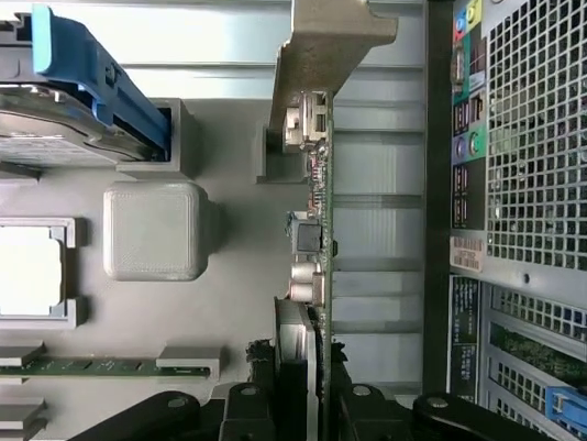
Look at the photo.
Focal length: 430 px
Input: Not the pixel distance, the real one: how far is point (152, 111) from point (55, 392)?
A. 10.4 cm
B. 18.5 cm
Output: B. 18.5 cm
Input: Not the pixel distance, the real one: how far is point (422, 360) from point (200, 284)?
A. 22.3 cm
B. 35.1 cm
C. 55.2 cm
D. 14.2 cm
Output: D. 14.2 cm
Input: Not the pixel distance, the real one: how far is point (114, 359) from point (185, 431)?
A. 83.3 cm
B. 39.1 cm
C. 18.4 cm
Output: C. 18.4 cm
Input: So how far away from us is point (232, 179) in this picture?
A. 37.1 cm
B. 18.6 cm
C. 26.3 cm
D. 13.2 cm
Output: C. 26.3 cm
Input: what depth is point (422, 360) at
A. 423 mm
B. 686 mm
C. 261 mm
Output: C. 261 mm
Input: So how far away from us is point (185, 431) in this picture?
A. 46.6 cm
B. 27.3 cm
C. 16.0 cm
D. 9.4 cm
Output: D. 9.4 cm
